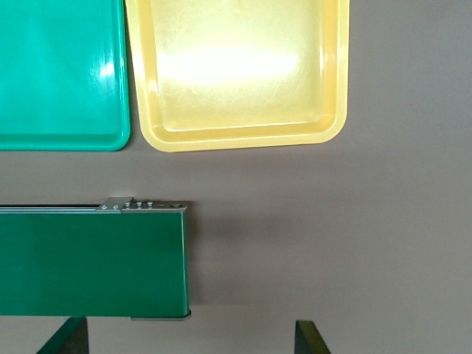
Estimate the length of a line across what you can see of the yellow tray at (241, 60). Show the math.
Physical size ≈ 26.3 cm
Opposite edges: (134, 65), (346, 65)
Apparent size = 346 - 134 = 212 px
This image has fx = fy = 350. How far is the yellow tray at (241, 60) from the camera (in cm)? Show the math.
Depth = focal length × physical size / apparent size = 350 × 26.3 / 212 = 43.4 cm
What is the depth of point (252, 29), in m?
0.447
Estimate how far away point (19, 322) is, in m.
0.572
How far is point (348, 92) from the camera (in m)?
0.464
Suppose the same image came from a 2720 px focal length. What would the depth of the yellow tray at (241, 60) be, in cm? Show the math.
Depth = focal length × physical size / apparent size = 2720 × 26.3 / 212 = 337.4 cm
